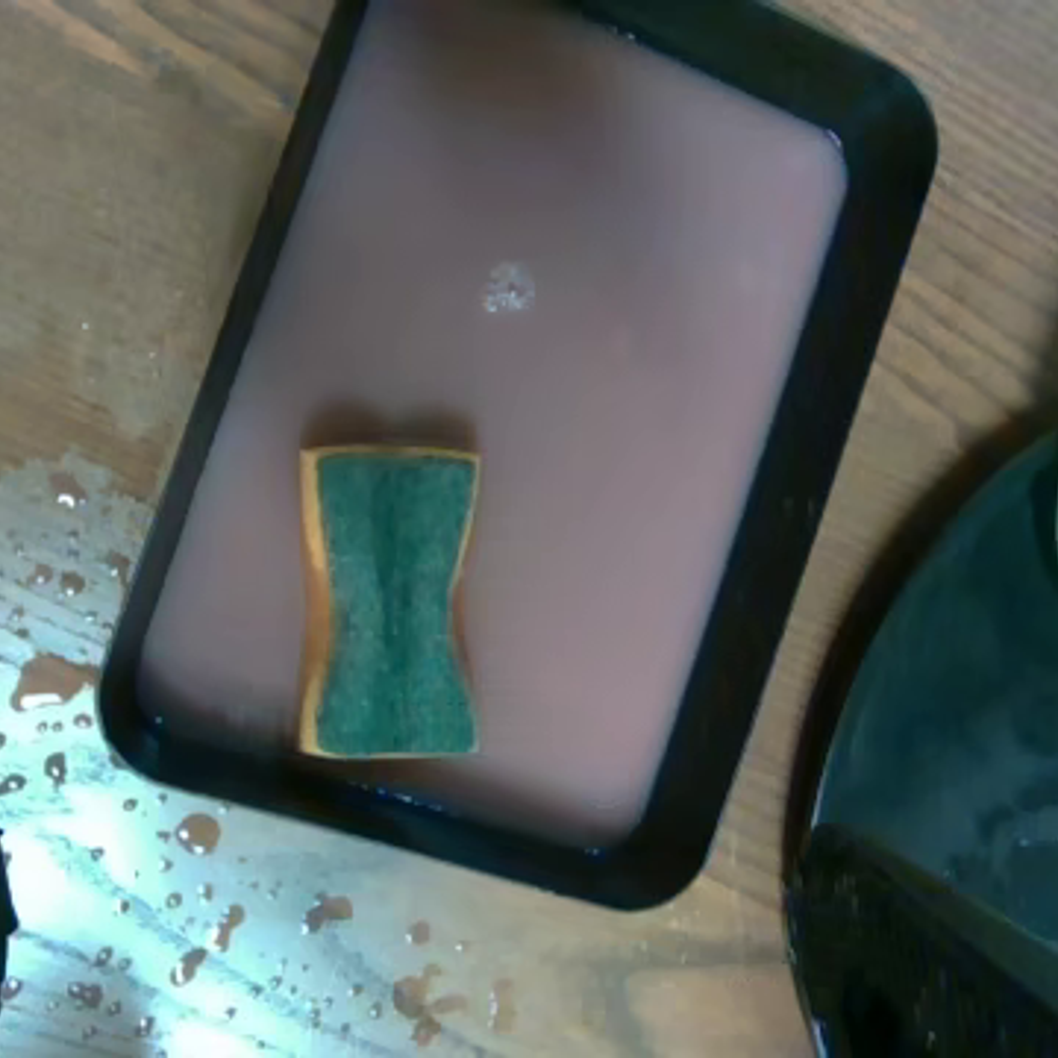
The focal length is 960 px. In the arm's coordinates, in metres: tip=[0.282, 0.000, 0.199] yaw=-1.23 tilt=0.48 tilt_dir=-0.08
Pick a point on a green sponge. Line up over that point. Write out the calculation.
Green sponge: pixel (389, 498)
Where the gripper would land: (260, 625)
Error right in the picture ≈ 0.035 m
Error up in the picture ≈ 0.039 m
Picture right, in the arm's axes = (cos(yaw), sin(yaw)) = (cos(-1.23), sin(-1.23)) = (0.334, -0.942)
Picture up, in the arm's axes = (-sin(yaw), cos(yaw)) = (0.942, 0.334)
Move = error right × picture right + error up × picture up = 0.035 × (0.334, -0.942) + 0.039 × (0.942, 0.334) = (0.048, -0.020) m
Target = tip + move = (0.282, 0.000) + (0.048, -0.020) = (0.330, -0.020) m
Length of the move = √(0.048² + (-0.020)²) = 0.052 m
Already lined up (within 0.02 m)? 0.052 ≥ 0.02, so no
